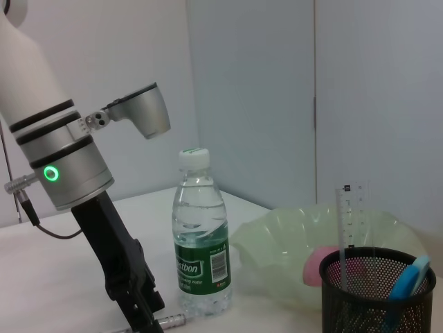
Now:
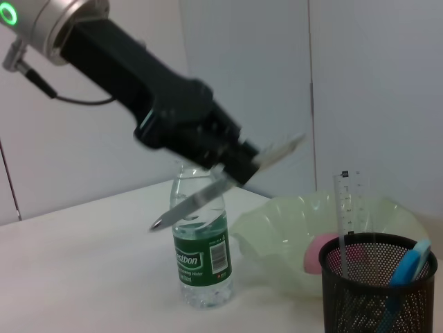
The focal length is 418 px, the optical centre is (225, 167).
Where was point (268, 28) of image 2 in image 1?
[274, 41]
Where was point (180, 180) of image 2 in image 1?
[183, 188]
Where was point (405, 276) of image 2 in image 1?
[404, 291]
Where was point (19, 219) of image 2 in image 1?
[19, 221]
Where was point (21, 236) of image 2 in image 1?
[22, 238]
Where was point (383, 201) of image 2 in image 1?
[383, 216]
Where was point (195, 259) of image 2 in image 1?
[195, 268]
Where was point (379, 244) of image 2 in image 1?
[379, 259]
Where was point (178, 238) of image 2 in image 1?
[179, 245]
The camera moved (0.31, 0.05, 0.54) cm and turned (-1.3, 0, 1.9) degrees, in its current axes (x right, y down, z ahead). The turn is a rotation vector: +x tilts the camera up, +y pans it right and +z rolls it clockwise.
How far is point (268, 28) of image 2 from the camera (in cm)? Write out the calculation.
Match in image 1: (274, 41)
Lens distortion: small
Corrected for the turn = (274, 41) rotated by (1.3, 0, -1.9) degrees = (270, 29)
Disparity in x = 270 − 268 = 2 px, too small to triangulate
Estimated depth ≈ 65.9 cm
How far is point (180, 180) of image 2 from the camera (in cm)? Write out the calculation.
Match in image 1: (183, 188)
Lens distortion: small
Corrected for the turn = (183, 188) rotated by (1.3, 0, -1.9) degrees = (184, 180)
Disparity in x = 184 − 180 = 4 px, too small to triangulate
Estimated depth ≈ 42.4 cm
